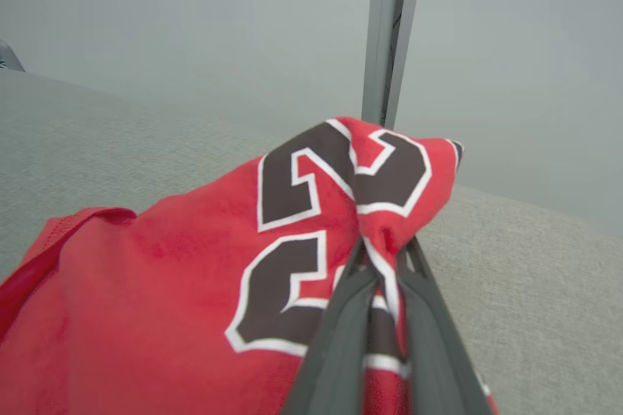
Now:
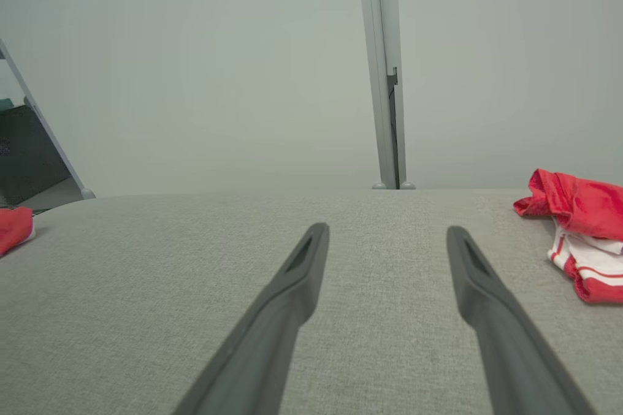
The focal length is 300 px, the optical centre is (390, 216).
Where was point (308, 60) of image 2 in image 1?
out of view
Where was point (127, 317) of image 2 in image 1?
out of view
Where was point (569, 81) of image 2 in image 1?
out of view
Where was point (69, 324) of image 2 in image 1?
out of view
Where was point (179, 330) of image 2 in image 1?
out of view
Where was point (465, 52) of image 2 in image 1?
out of view
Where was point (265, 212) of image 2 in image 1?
[125, 155]
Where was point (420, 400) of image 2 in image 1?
out of view
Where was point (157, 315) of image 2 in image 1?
out of view
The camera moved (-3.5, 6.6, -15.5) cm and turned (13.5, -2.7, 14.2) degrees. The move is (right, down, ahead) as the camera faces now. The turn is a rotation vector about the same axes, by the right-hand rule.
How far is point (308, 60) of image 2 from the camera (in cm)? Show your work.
Match in image 1: out of view, so can't triangulate
Estimated depth ≈ 62.6 cm
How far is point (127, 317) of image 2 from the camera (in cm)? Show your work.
Match in image 1: out of view, so can't triangulate
Estimated depth ≈ 24.8 cm
